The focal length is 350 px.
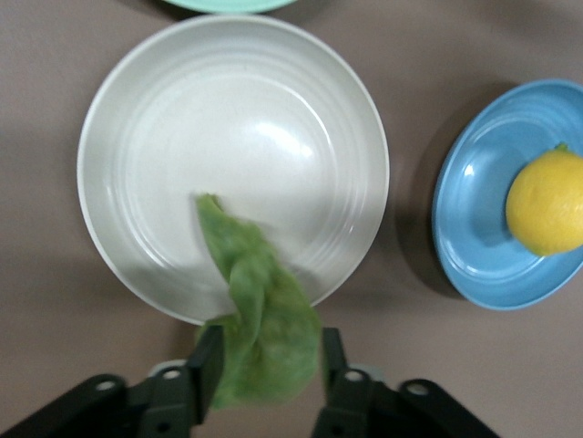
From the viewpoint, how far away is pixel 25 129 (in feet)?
0.67

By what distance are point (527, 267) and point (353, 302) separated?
6.99 inches

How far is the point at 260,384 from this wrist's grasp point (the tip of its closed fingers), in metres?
0.02

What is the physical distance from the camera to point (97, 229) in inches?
8.02

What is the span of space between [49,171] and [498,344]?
1.378 ft

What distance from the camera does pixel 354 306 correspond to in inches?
11.72

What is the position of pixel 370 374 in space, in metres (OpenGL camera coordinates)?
(0.026, -0.052, -0.121)

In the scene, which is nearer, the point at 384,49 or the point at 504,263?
the point at 384,49

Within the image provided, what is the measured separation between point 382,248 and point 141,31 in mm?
228

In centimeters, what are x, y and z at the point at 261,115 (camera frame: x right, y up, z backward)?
(-2.1, 7.1, -23.2)

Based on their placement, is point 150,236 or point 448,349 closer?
point 150,236

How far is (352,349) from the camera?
1.012 feet

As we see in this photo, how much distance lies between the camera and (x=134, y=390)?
116mm

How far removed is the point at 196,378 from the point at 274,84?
179mm

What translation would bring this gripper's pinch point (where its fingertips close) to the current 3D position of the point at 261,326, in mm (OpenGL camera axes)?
(-6, 12, -9)

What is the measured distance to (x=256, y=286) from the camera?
0.619 ft

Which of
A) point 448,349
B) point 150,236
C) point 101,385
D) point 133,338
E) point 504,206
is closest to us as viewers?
point 101,385

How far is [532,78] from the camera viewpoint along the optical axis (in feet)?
0.97

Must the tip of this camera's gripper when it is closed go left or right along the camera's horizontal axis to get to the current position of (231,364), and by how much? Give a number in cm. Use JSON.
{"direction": "left", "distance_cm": 1.9}

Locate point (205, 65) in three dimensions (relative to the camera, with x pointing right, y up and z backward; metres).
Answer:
(-0.053, 0.095, -0.211)

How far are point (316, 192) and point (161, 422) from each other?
0.617 ft

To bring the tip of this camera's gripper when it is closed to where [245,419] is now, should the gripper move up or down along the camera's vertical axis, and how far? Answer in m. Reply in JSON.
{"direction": "down", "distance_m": 0.102}

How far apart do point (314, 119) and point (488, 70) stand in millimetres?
157

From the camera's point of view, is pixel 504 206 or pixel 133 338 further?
pixel 504 206

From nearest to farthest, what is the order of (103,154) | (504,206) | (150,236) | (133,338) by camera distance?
(103,154) < (150,236) < (133,338) < (504,206)

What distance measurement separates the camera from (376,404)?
0.11m

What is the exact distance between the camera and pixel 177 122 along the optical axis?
8.60 inches
